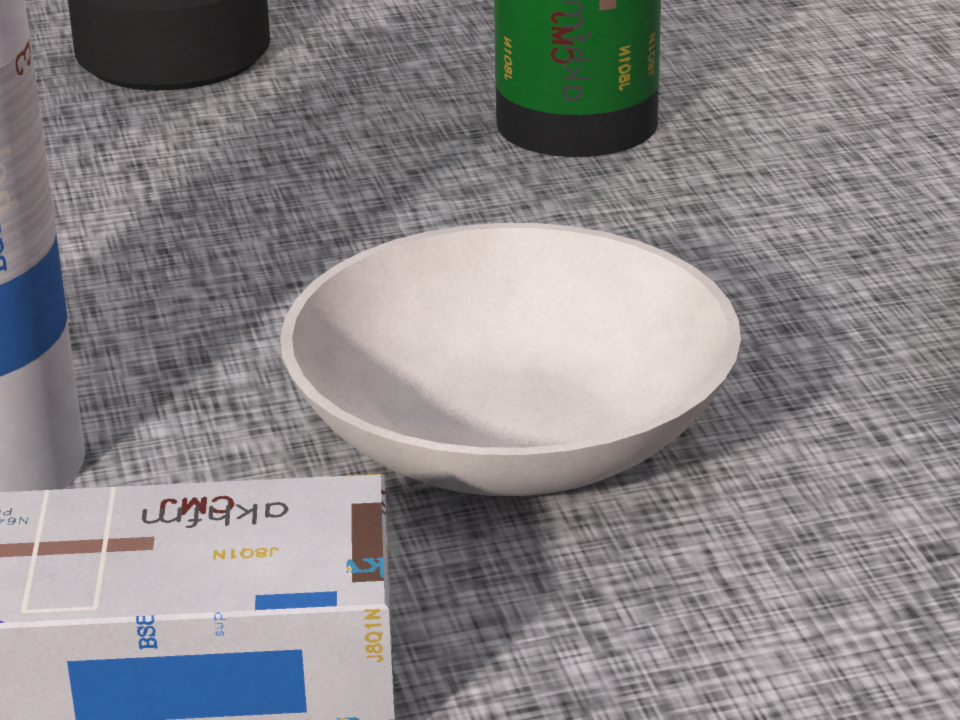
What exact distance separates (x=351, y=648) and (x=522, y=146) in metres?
0.30

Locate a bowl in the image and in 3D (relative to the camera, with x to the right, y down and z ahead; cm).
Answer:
(510, 354), at (0.8, -0.1, 59.8)

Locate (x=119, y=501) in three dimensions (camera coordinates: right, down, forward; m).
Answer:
(-0.079, 0.031, 0.484)

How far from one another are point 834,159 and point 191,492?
0.978ft

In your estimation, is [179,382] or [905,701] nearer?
[905,701]

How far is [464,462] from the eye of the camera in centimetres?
51.2

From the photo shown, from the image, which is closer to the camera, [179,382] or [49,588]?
[49,588]

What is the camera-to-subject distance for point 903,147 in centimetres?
71.4

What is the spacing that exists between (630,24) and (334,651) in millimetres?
301

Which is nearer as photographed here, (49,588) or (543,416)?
(49,588)

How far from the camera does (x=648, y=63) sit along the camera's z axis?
70.9cm

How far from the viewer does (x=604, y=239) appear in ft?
1.96

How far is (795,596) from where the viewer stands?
1.678ft

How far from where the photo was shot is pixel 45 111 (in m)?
0.75

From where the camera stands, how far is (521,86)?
70.8 cm

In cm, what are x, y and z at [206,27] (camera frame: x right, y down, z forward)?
(-9.3, -11.3, 75.3)

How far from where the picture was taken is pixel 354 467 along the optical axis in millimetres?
561
